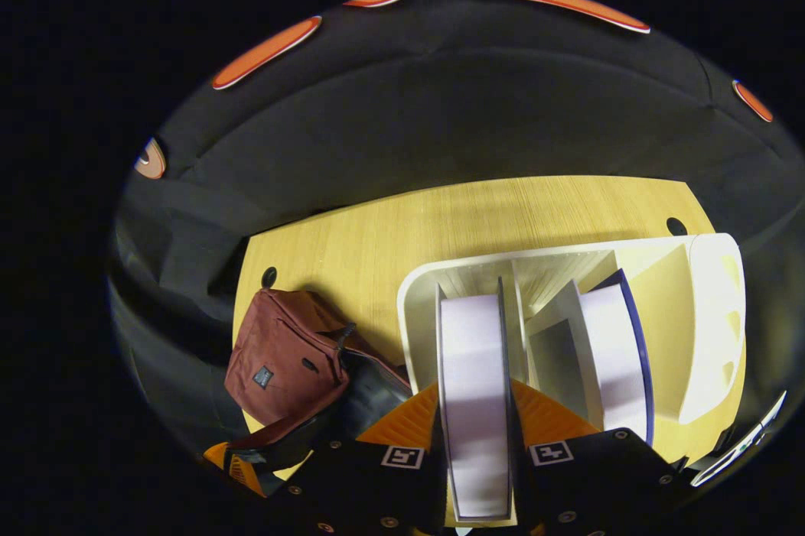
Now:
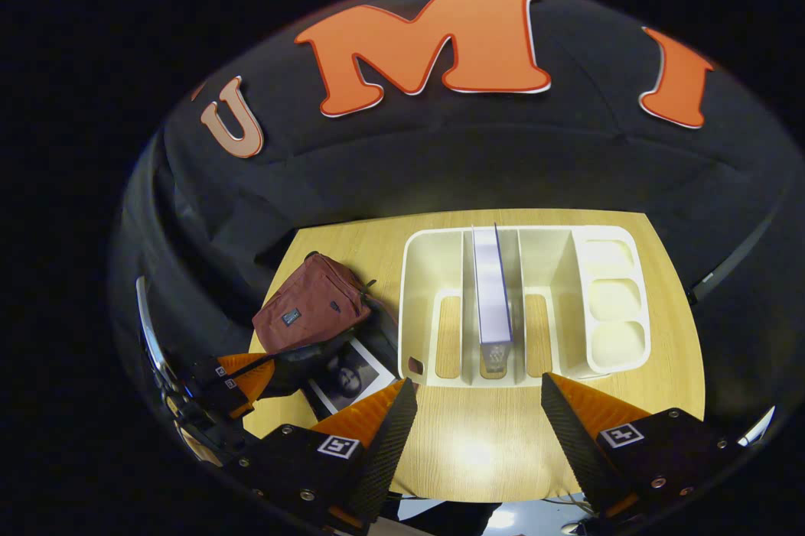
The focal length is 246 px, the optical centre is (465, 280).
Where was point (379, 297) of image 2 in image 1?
[368, 329]
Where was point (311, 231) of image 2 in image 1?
[263, 238]
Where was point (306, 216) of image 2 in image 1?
[251, 225]
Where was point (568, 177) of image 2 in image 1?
[622, 137]
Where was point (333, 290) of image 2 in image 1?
[299, 343]
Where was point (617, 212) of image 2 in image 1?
[659, 180]
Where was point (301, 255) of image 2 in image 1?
[256, 276]
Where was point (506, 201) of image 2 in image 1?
[530, 168]
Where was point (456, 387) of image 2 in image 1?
hidden
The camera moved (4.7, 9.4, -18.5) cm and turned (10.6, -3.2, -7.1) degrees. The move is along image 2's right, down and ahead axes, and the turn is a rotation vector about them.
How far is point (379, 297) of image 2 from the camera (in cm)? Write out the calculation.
In image 1: (368, 329)
Lens distortion: too large to triangulate
Depth ≈ 52.2 cm
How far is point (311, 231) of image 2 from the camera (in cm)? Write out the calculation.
In image 1: (263, 238)
Lens distortion: too large to triangulate
Depth ≈ 68.2 cm
